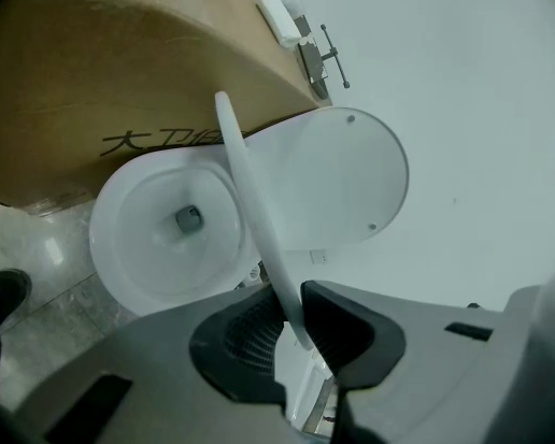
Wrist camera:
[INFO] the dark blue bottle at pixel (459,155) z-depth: Can't see any dark blue bottle
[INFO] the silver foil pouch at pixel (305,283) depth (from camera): Can't see any silver foil pouch
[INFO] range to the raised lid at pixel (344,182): 0.37 m
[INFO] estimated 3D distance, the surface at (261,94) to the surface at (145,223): 0.40 m
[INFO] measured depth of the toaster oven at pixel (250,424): Not in this picture
